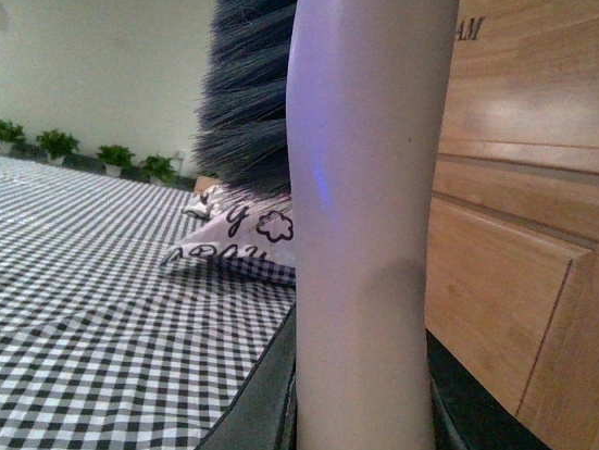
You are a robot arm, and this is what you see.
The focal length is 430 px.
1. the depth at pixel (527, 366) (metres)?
about 0.436 metres
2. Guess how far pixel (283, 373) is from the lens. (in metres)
about 0.073 metres
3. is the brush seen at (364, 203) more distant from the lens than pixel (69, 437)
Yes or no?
no
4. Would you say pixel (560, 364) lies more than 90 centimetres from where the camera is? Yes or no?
no
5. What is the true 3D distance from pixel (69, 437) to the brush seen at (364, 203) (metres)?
about 0.401 metres
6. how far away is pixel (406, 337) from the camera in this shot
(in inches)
about 2.8 inches
